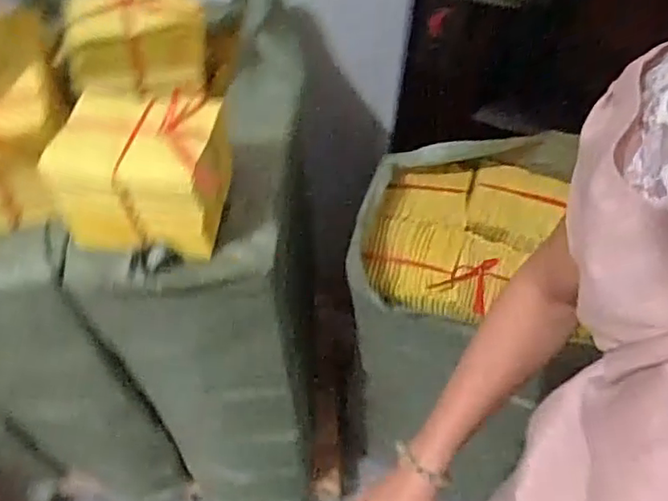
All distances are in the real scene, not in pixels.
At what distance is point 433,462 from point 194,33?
554 millimetres

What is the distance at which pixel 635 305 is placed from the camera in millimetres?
271

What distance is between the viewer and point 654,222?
0.26 metres

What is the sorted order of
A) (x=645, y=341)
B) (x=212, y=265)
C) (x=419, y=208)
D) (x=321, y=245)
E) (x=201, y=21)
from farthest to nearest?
(x=321, y=245)
(x=419, y=208)
(x=201, y=21)
(x=212, y=265)
(x=645, y=341)

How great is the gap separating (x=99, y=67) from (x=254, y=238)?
295 mm

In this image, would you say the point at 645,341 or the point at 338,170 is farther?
the point at 338,170

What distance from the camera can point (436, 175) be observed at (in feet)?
2.86

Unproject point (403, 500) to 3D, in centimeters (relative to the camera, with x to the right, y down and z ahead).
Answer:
(6.1, 22.5, 56.9)

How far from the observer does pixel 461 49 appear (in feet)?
2.91

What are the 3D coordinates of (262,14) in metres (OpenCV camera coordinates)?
(-0.101, -0.328, 0.830)

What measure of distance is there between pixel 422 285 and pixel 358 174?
16.62 inches

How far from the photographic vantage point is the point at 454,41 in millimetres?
869

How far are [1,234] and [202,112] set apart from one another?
0.29 m

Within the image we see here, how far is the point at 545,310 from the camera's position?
504 millimetres

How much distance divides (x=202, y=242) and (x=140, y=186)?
0.334 feet

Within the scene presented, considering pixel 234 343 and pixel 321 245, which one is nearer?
pixel 234 343

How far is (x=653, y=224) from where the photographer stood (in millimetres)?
260

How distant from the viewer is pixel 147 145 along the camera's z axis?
1.865 feet

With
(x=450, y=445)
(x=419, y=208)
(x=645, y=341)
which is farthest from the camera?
(x=419, y=208)

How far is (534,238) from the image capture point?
820 mm

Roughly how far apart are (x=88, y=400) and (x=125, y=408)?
0.06m

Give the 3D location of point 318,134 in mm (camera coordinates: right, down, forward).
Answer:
(-30, -204, 1068)

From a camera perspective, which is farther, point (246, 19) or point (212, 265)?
point (246, 19)
